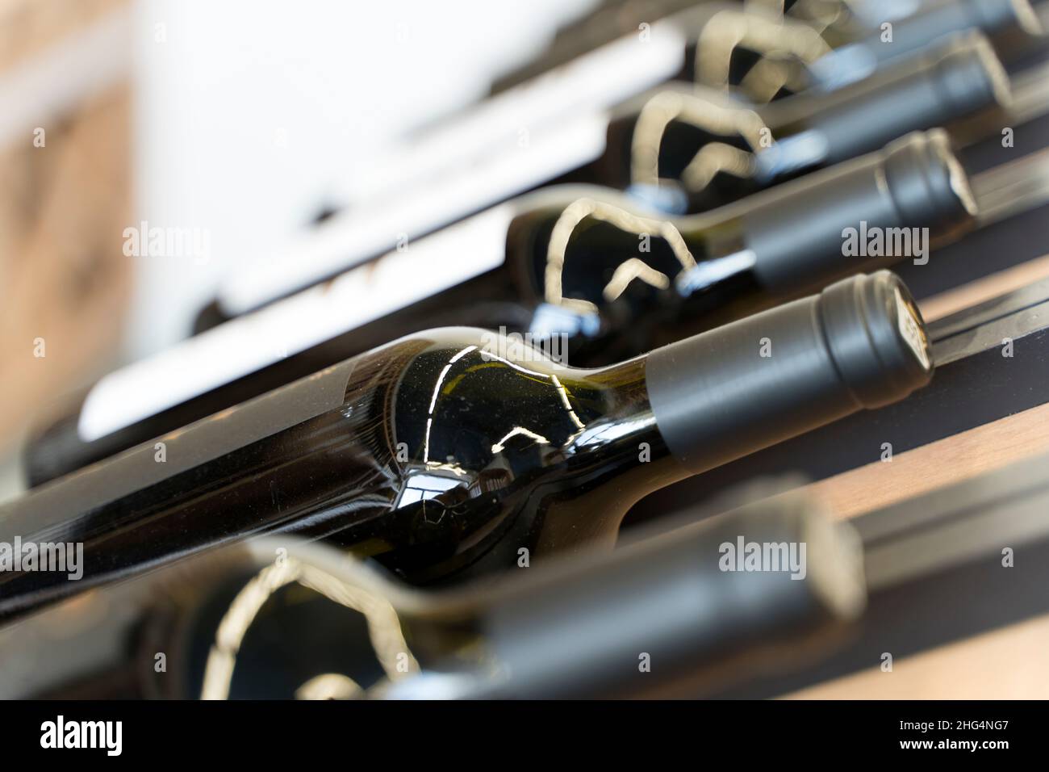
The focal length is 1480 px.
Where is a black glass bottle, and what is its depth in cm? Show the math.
Position in the image: (541, 286)
Opposite edges: (34, 447), (959, 182)
Size in pixels = sqrt((959 - 34)^2 + (447 - 182)^2) = 962 px
Physical size ≈ 27.0 cm
Depth = focal length * physical size / size in pixels = 1480 * 27.0 / 962 = 41.5 cm
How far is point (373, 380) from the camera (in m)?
0.357
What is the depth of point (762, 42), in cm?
51.9
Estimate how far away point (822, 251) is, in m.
0.384
